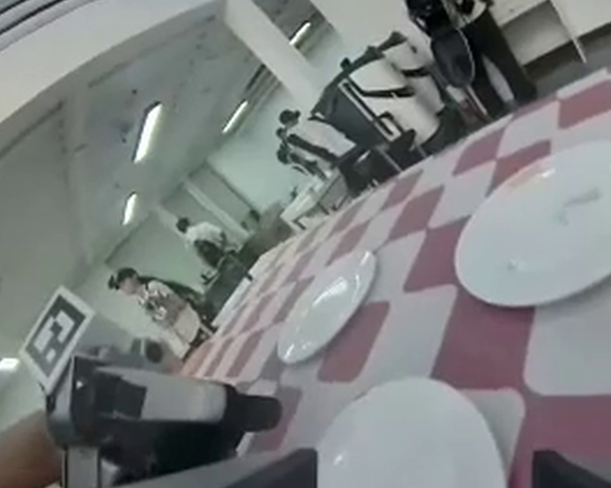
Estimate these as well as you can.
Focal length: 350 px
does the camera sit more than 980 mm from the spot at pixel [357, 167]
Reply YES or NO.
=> YES
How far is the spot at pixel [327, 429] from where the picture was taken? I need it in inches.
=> 8.8
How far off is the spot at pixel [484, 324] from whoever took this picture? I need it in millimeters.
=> 187
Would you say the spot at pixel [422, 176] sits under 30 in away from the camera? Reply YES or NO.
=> YES
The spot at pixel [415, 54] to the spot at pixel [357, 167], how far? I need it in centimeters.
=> 156.5
